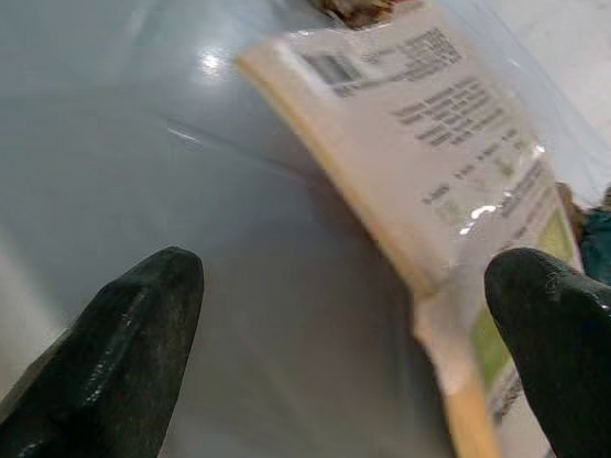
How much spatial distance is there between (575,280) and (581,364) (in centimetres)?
1.5

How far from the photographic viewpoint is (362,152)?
0.353 ft

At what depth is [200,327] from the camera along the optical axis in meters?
0.10

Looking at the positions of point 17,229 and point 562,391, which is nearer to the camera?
point 562,391

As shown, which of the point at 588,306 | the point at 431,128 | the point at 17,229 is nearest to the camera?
the point at 588,306

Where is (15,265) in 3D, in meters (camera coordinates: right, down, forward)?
(-0.058, 0.007, 0.090)

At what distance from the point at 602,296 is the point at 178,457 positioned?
3.10 inches

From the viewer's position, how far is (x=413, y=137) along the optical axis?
4.95 inches

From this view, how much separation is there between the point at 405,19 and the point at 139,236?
12.2 cm

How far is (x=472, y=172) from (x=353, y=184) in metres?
0.06

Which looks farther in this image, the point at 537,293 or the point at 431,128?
the point at 431,128

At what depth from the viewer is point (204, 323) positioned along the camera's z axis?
4.07 inches

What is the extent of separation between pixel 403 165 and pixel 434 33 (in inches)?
3.29

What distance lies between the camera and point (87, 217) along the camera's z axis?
0.10 meters

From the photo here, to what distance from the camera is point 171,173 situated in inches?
4.85

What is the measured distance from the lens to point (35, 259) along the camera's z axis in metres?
0.09

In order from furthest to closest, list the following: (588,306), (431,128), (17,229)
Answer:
(431,128), (17,229), (588,306)

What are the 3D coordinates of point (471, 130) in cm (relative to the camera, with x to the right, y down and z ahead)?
(5.5, -3.3, 14.9)

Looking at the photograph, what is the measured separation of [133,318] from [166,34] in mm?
119

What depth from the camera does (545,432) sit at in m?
0.08

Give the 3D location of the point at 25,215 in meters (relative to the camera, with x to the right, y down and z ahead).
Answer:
(-0.059, -0.003, 0.095)

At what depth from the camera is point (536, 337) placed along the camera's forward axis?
0.259 feet

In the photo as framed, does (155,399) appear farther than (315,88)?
No
